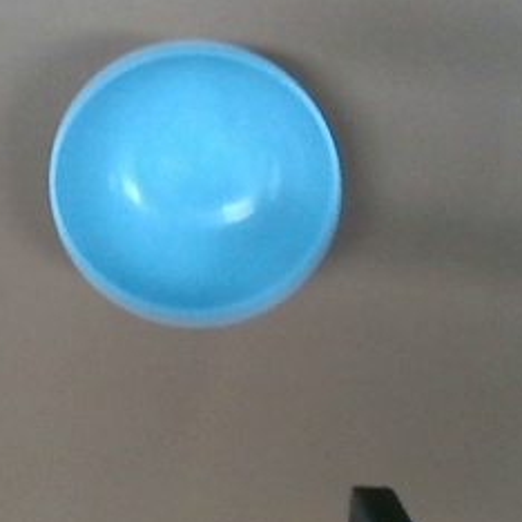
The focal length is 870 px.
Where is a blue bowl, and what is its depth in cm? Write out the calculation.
Location: (195, 168)
Opposite edges: (50, 182), (340, 182)
Span in the image = 340 - 50 = 290 px
Real span ≈ 14.0 cm
Distance = focal length × real span / span in the image = 870 × 14.0 / 290 = 42.0 cm
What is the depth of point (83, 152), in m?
0.428
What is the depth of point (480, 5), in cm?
41.9
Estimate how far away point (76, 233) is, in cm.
43.2
